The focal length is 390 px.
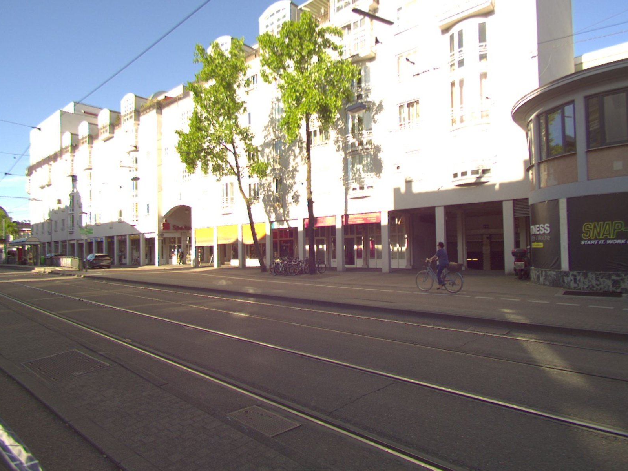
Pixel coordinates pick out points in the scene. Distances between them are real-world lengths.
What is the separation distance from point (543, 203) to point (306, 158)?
12026mm

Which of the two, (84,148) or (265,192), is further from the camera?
(84,148)

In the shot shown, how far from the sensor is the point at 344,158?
24.4m

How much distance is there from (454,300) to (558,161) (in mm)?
6634

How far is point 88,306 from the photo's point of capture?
1145 cm

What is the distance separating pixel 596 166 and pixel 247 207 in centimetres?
2294

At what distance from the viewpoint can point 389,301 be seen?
10.1m

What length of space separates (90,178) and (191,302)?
48031mm

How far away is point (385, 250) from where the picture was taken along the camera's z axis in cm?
2251

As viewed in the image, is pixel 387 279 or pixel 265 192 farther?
pixel 265 192

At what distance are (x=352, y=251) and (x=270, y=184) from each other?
7.68 m

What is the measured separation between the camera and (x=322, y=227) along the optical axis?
97.2 feet

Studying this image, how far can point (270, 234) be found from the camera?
94.9ft

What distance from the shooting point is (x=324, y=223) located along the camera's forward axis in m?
25.5

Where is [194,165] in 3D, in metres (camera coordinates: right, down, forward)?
(-7.14, -4.06, 23.18)

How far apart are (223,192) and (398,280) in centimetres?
1900

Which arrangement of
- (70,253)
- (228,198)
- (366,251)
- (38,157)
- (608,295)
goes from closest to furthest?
(608,295), (366,251), (228,198), (70,253), (38,157)

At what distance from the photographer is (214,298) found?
1268 centimetres

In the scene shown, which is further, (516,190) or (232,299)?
(516,190)

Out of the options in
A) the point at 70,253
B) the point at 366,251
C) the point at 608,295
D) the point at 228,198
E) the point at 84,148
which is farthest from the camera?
the point at 70,253

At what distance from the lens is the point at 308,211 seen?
26.3m

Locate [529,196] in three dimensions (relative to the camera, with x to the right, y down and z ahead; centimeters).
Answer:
(829, -148, 1515)

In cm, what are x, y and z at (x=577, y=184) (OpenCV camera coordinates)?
(844, -158, 1263)
